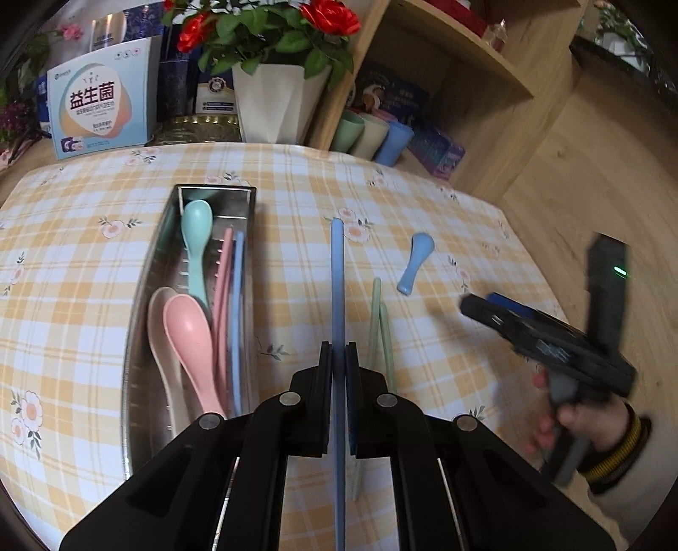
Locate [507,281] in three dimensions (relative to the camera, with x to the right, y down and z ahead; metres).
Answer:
(0.317, 0.000, 0.413)

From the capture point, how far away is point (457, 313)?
1.015 feet

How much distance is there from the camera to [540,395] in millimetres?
271

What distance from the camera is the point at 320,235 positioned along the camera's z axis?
31.3 cm

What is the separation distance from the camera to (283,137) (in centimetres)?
40.8

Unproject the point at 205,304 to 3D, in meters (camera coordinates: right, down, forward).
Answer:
(-0.108, 0.019, 0.195)

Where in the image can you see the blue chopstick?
(337, 271)

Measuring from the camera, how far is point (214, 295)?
21.8 cm

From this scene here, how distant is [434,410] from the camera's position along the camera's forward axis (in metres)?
0.219

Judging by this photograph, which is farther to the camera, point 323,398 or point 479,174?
point 479,174

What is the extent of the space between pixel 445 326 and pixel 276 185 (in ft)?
0.969

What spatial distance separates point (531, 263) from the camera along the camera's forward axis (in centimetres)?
52.0

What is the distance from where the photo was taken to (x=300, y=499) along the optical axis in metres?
0.141

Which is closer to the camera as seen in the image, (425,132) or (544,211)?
(544,211)

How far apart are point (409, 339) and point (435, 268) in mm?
133

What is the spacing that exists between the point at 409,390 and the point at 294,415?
183 millimetres

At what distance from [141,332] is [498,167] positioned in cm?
75.4

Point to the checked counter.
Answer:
[84,263]

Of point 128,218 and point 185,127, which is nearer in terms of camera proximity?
point 128,218
